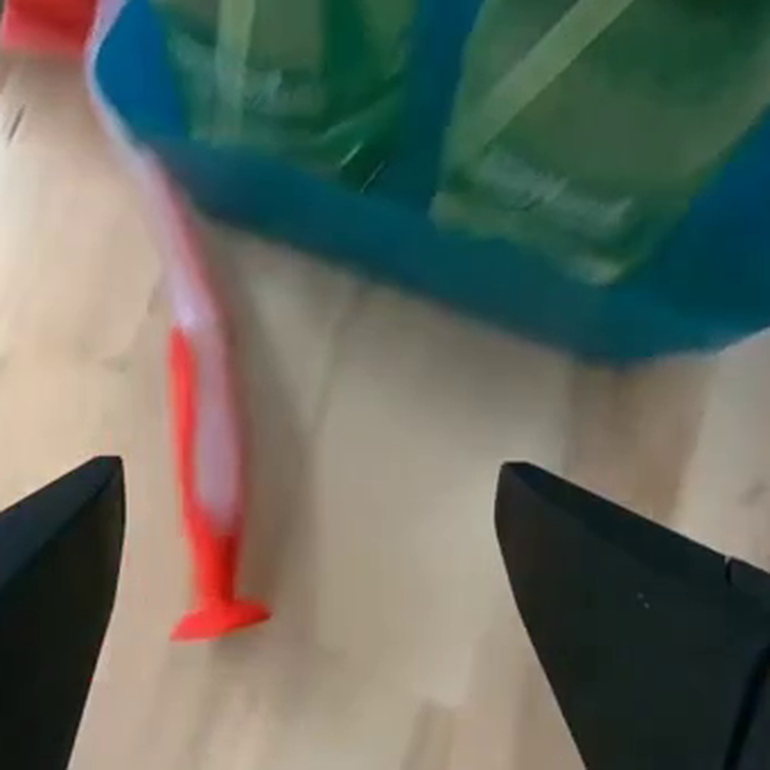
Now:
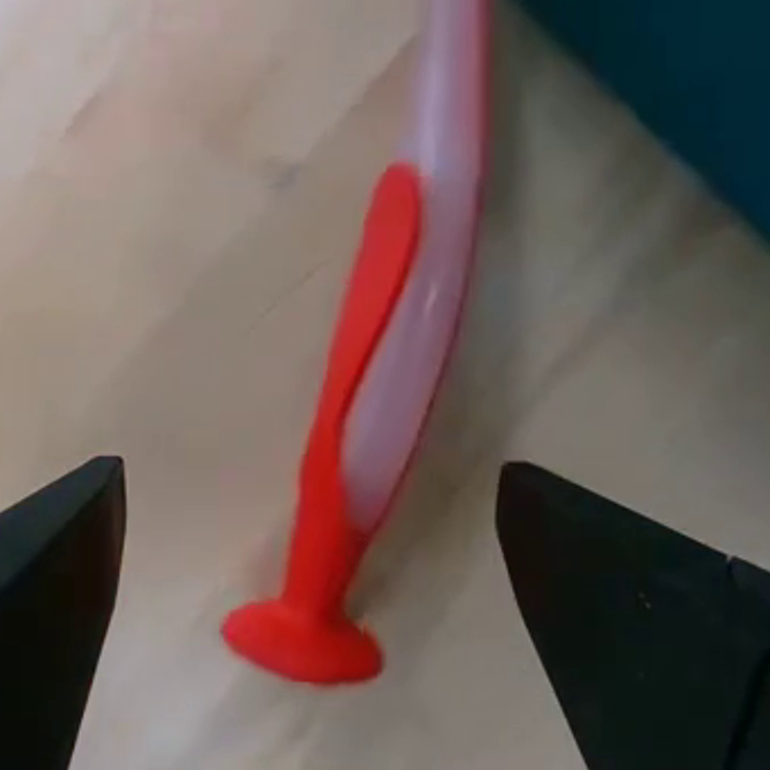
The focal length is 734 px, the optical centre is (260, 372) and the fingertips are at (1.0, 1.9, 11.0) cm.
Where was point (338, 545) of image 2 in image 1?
[215, 547]
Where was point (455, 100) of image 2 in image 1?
[189, 283]
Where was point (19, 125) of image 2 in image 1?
out of view
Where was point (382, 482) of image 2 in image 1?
[226, 500]
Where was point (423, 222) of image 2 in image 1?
[194, 351]
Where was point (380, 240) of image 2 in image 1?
[177, 369]
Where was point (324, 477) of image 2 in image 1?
[193, 511]
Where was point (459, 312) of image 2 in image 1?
[233, 390]
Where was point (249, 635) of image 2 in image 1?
[182, 630]
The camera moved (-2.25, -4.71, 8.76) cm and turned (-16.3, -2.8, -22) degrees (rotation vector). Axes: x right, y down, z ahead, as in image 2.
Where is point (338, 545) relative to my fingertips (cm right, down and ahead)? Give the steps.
Same point in image 1: (215, 547)
Lens distortion: small
Without the rotation = (215, 547) rotated by (16.3, 2.8, 22) degrees = (229, 318)
Shift in y = 318 - 545 = -227 px
Pixels from centre = 318 - 372 = -54 px
Depth = (focal length × move down - pixels from centre × move ahead) / shift = (734 × (-4.71) - (-54) × 8.76) / (-227) = (-3457.14 - (-473.04)) / (-227) = -2984.1 / (-227) = 13.1 cm
Right of the camera = (x - centre x) × depth / focal length = (338 - 260) × 13.1 / 734 = 1.4 cm
Down from the camera = (y - centre y) × depth / focal length = (545 - 372) × 13.1 / 734 = 3.1 cm
From the fingertips = (right, down, depth) - fingertips = (1.4, 3.1, 13.1) - (1.0, 1.9, 11.0) = (0.4, 1.2, 2.1) cm
Would closing now pinch that exact spot? no
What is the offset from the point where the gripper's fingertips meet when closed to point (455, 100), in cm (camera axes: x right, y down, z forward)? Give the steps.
Same point in image 1: (189, 283)
Lens distortion: small
Without the rotation = (189, 283) rotated by (16.3, 2.8, 22) degrees = (304, 48)
Shift in x = 304 - 455 = -151 px
Pixels from centre = 304 - 260 = 44 px
Depth = (focal length × move right - pixels from centre × move ahead) / shift = (734 × (-2.25) - 44 × 8.76) / (-151) = (-1651.5 - 385.44) / (-151) = -2036.94 / (-151) = 13.5 cm
Right of the camera = (x - centre x) × depth / focal length = (455 - 260) × 13.5 / 734 = 3.6 cm
Down from the camera = (y - centre y) × depth / focal length = (100 - 372) × 13.5 / 734 = -5.0 cm
From the fingertips = (right, down, depth) - fingertips = (3.6, -5.0, 13.5) - (1.0, 1.9, 11.0) = (2.6, -6.9, 2.5) cm
Would closing now pinch that exact spot? no
